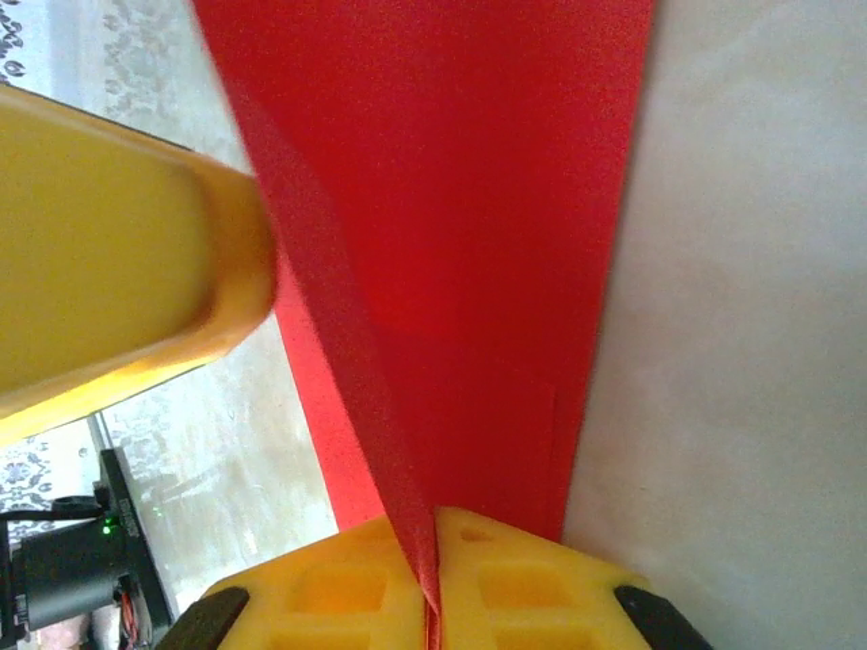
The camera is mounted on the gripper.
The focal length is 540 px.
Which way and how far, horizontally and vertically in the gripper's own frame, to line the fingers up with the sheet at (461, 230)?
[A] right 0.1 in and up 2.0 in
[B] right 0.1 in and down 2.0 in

A

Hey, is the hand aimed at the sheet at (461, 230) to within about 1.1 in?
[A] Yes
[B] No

B

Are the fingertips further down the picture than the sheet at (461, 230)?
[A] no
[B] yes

B

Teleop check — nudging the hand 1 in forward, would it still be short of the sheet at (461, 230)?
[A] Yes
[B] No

B

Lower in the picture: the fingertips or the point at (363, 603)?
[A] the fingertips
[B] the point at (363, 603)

B

